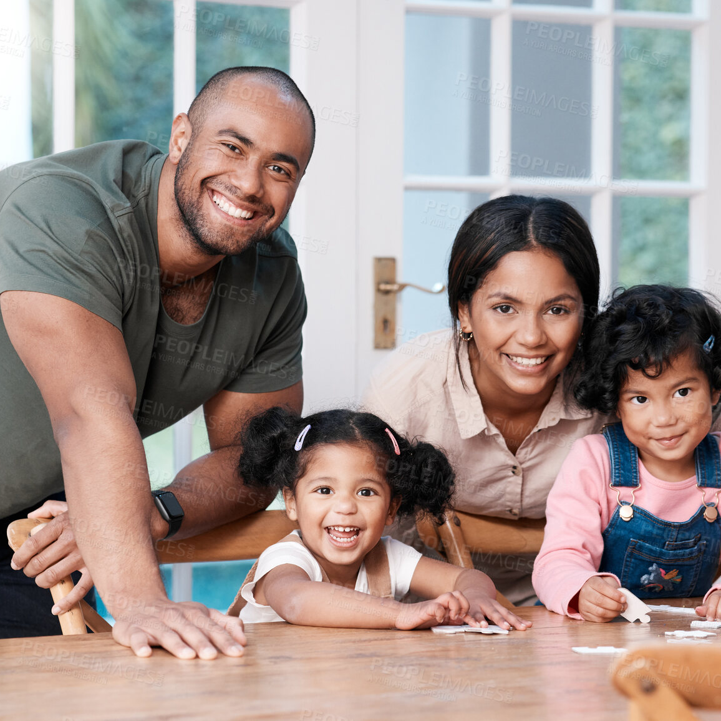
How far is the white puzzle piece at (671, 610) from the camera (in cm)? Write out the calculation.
Endpoints: (647, 606), (695, 612)
Physical size ≈ 5.2 cm
Size in pixels = √((695 - 647)² + (612 - 606)²) = 48 px
Focal length ≈ 2420 px
Distance = focal length × physical size / size in pixels = 2420 × 5.2 / 48 = 262.2 cm
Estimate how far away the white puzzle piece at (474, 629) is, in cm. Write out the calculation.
Endpoints: (431, 629), (506, 629)
Physical size ≈ 7.7 cm
Size in pixels = 506 - 431 = 75 px
Distance = focal length × physical size / size in pixels = 2420 × 7.7 / 75 = 248.5 cm
